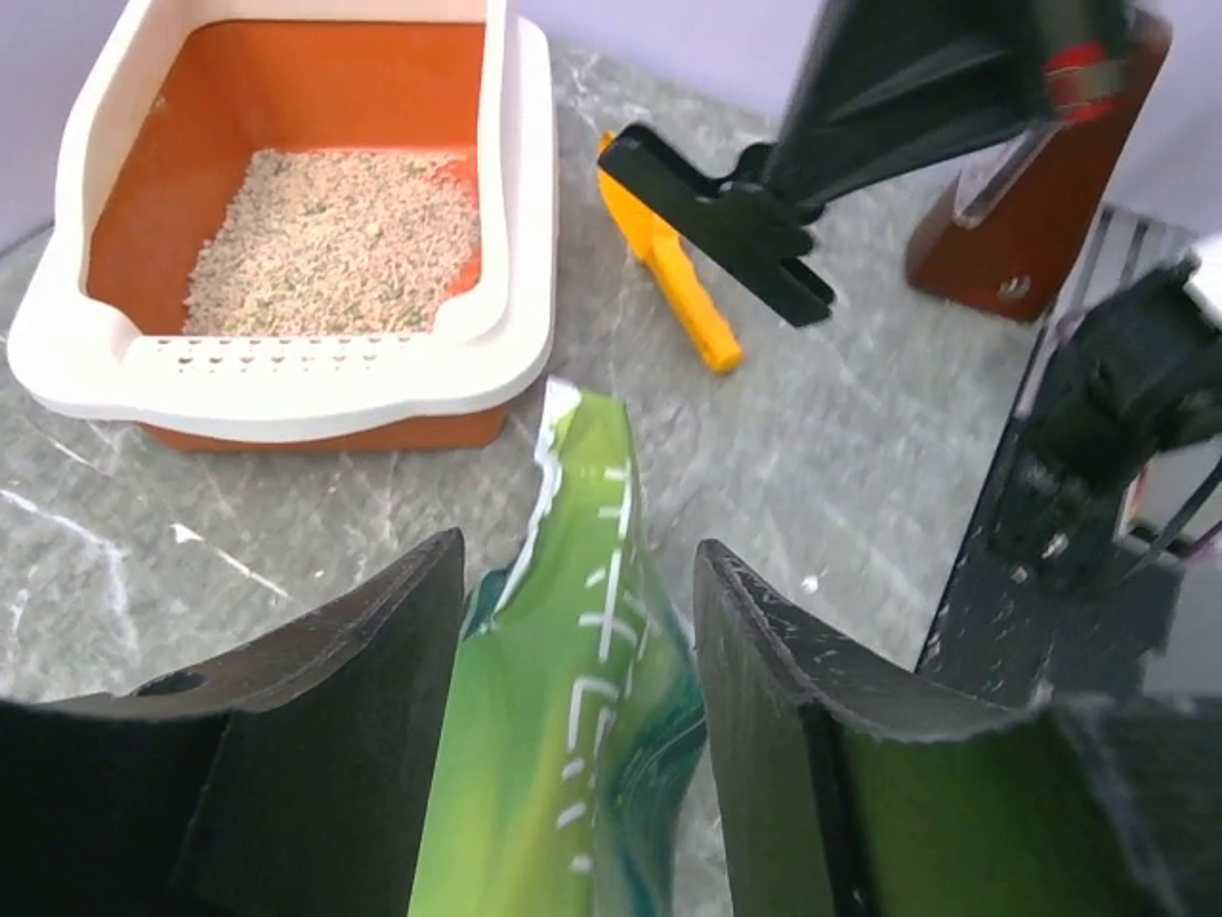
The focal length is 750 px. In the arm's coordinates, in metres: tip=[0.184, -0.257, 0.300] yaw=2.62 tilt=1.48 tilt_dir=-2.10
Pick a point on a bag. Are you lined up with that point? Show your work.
Bag: at (575, 726)
Going straight down, the gripper lands at: (570, 694)
Offset right in the image ~ 0.002 m
Offset up in the image ~ -0.010 m
Image right, in the arm's axes = (cos(yaw), sin(yaw)) = (cos(2.62), sin(2.62)) = (-0.867, 0.498)
Image up, in the arm's axes = (-sin(yaw), cos(yaw)) = (-0.498, -0.867)
Move = offset right * image right + offset up * image up = 0.002 * (-0.867, 0.498) + (-0.010) * (-0.498, -0.867) = (0.003, 0.010) m
New position = tip + move = (0.184, -0.257) + (0.003, 0.010) = (0.187, -0.247) m
Distance to move = sqrt(0.003**2 + 0.010**2) = 0.010 m
Lined up (within 0.02 m)? 0.010 < 0.02, so yes
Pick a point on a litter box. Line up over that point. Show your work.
Litter box: at (287, 358)
Going straight down, the gripper lands at: (570, 694)
Offset right in the image ~ -0.155 m
Offset up in the image ~ 0.197 m
Image right, in the arm's axes = (cos(yaw), sin(yaw)) = (cos(2.62), sin(2.62)) = (-0.867, 0.498)
Image up, in the arm's axes = (-sin(yaw), cos(yaw)) = (-0.498, -0.867)
Move = offset right * image right + offset up * image up = -0.155 * (-0.867, 0.498) + 0.197 * (-0.498, -0.867) = (0.036, -0.248) m
New position = tip + move = (0.184, -0.257) + (0.036, -0.248) = (0.220, -0.505) m
Distance to move = sqrt(0.036**2 + (-0.248)**2) = 0.251 m
Lined up before moving (within 0.02 m)? 0.251 >= 0.02, so no
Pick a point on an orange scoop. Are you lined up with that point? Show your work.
Orange scoop: at (667, 276)
Going straight down, the gripper lands at: (570, 694)
Offset right in the image ~ 0.061 m
Offset up in the image ~ 0.356 m
Image right, in the arm's axes = (cos(yaw), sin(yaw)) = (cos(2.62), sin(2.62)) = (-0.867, 0.498)
Image up, in the arm's axes = (-sin(yaw), cos(yaw)) = (-0.498, -0.867)
Move = offset right * image right + offset up * image up = 0.061 * (-0.867, 0.498) + 0.356 * (-0.498, -0.867) = (-0.230, -0.278) m
New position = tip + move = (0.184, -0.257) + (-0.230, -0.278) = (-0.046, -0.535) m
Distance to move = sqrt((-0.230)**2 + (-0.278)**2) = 0.361 m
Lined up (within 0.02 m)? 0.361 >= 0.02, so no
